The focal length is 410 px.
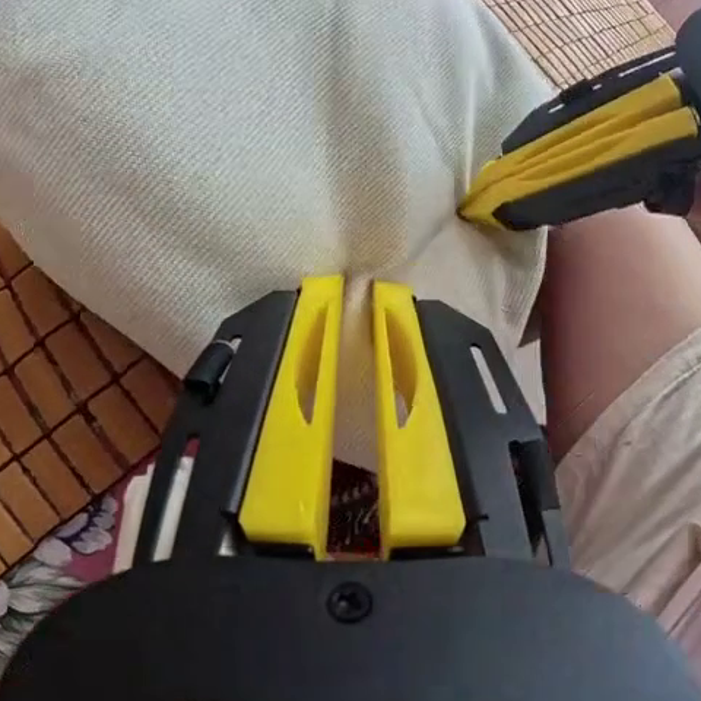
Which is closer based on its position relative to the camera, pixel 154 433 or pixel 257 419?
pixel 257 419

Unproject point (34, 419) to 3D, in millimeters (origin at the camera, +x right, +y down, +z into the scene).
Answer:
(-153, 40, 167)

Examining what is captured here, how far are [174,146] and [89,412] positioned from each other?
0.143 metres

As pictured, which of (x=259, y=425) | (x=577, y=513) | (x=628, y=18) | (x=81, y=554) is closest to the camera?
(x=259, y=425)

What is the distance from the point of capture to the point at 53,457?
169mm

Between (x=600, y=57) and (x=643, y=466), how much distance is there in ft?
1.661

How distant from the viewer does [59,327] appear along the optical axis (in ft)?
0.572

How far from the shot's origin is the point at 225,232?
0.352ft

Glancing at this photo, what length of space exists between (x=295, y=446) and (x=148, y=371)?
0.141 metres

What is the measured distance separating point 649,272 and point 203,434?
31.2cm

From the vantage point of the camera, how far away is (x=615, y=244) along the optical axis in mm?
272

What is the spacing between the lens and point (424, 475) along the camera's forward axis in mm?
73

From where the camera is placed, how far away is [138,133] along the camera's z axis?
88mm

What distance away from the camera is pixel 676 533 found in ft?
0.549

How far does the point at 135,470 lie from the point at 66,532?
52 mm

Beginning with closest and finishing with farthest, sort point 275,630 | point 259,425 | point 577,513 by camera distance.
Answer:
point 275,630 → point 259,425 → point 577,513

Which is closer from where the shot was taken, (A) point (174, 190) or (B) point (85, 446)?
(A) point (174, 190)

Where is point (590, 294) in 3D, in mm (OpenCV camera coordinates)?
(179, -37, 273)

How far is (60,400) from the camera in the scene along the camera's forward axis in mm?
172

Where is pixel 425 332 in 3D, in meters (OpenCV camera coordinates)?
(0.019, -0.004, 0.101)

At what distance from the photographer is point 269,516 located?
0.222ft

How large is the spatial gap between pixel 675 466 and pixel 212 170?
0.261 m

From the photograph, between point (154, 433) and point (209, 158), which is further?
point (154, 433)
